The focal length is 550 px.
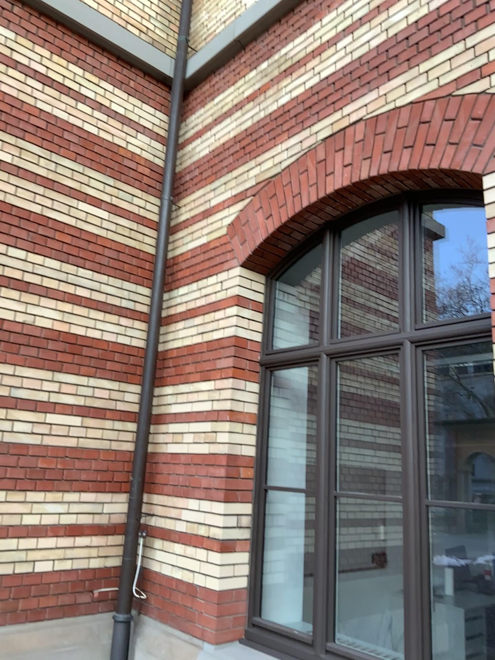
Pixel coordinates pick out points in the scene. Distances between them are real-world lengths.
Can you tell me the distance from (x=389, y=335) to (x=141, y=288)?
2.03m

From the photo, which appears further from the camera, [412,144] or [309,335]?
[309,335]

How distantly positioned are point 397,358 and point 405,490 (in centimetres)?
67

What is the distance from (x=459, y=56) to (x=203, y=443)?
2.67 meters

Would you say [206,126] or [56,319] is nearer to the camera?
[56,319]

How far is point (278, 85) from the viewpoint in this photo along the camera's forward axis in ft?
12.5

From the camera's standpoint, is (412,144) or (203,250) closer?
(412,144)

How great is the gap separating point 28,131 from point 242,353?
85.3 inches

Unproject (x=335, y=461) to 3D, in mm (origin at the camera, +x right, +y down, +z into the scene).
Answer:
(519, 811, 3213)

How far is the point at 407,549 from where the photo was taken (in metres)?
2.63

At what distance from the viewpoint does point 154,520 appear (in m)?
3.72

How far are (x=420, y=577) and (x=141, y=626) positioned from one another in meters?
1.97

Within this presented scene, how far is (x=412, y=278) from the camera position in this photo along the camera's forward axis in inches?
116

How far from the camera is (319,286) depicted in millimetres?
3422

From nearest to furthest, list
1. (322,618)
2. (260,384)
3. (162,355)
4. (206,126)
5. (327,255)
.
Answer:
(322,618) → (327,255) → (260,384) → (162,355) → (206,126)

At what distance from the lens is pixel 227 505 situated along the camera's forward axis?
337 cm

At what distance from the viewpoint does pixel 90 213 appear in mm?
4098

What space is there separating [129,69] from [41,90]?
2.77 feet

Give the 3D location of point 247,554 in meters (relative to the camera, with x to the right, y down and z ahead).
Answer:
(0.01, 1.41, 3.34)

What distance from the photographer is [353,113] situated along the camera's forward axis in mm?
3193

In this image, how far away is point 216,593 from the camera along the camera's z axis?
325 centimetres

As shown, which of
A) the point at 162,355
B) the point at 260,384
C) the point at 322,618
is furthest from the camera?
the point at 162,355

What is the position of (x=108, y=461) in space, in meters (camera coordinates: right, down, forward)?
(-0.97, 0.97, 3.85)
